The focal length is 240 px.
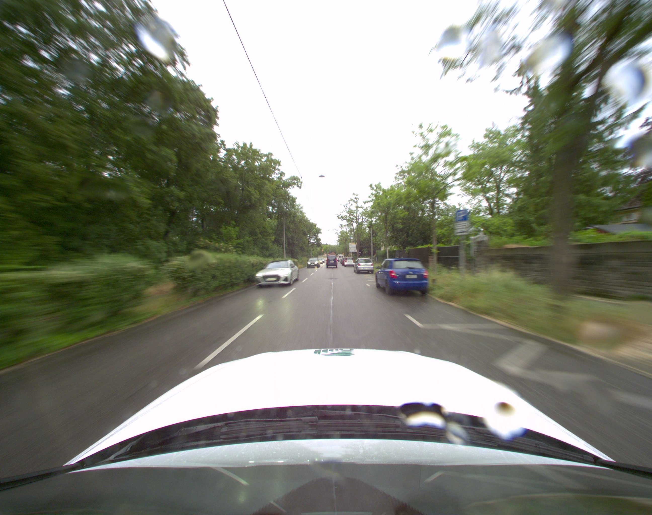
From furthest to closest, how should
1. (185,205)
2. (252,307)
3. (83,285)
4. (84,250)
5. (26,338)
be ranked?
(185,205), (84,250), (252,307), (83,285), (26,338)

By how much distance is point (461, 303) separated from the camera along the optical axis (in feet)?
23.3

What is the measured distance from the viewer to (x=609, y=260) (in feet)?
23.8

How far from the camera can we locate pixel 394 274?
9626mm

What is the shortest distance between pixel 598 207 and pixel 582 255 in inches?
535

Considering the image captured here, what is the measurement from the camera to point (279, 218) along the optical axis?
5622 cm

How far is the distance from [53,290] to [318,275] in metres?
16.1

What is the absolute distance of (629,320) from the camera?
435 cm

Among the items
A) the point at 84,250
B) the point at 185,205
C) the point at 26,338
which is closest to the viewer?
the point at 26,338

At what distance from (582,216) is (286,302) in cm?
2190

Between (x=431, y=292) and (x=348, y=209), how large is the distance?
42.9m

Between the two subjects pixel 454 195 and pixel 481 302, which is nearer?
pixel 481 302

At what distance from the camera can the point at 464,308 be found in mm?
6945

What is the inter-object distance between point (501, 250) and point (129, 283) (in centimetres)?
1457

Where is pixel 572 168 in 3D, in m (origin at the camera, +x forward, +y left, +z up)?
(5.22, -5.17, 1.85)

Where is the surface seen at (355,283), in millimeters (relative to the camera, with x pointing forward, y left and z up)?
(14175, -1472, -1568)

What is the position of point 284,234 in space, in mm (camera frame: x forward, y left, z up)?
(52365, 9805, 4540)

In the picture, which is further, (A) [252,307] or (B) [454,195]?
(B) [454,195]

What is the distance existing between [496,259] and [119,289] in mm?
14848

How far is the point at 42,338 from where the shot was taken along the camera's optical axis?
443cm

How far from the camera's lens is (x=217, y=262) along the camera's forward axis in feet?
34.8

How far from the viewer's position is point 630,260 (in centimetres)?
674
